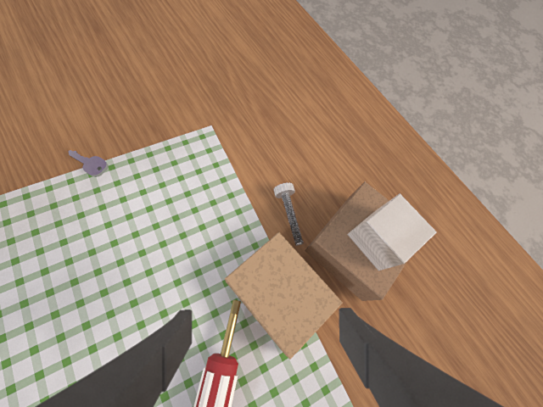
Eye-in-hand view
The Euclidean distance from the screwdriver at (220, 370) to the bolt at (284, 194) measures 0.148 metres.
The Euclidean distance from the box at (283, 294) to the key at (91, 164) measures 0.210 metres.
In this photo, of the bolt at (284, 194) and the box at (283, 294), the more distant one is the bolt.
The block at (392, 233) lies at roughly 0.185 metres from the camera.
